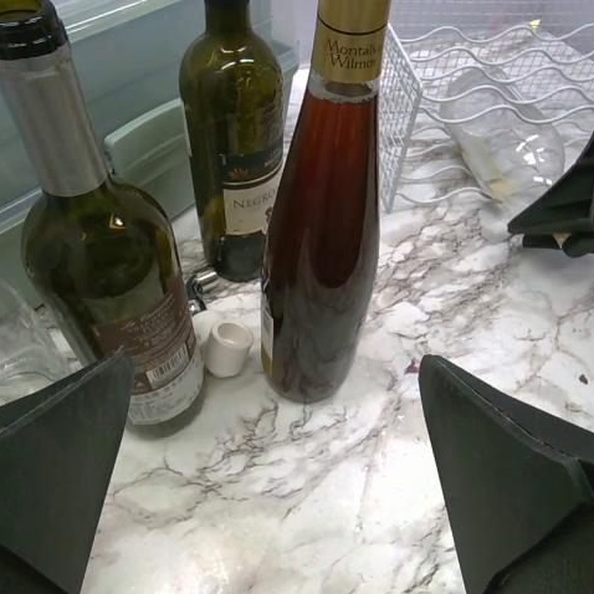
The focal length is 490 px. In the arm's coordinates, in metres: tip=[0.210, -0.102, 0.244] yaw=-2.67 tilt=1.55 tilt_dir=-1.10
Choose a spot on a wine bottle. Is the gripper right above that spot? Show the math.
Wine bottle: at (322, 247)
Going straight down, the gripper lands at: (273, 544)
Gap right in the picture: about 0.022 m
Gap up in the picture: about 0.109 m
Picture right, in the arm's axes = (cos(yaw), sin(yaw)) = (cos(-2.67), sin(-2.67)) = (-0.891, -0.454)
Picture up, in the arm's axes = (-sin(yaw), cos(yaw)) = (0.454, -0.891)
Move = gap right * picture right + gap up * picture up = 0.022 * (-0.891, -0.454) + 0.109 * (0.454, -0.891) = (0.030, -0.107) m
New position = tip + move = (0.210, -0.102) + (0.030, -0.107) = (0.240, -0.209) m
Distance to move = sqrt(0.030^2 + (-0.107)^2) = 0.111 m
Lined up (within 0.02 m)? 0.111 >= 0.02, so no
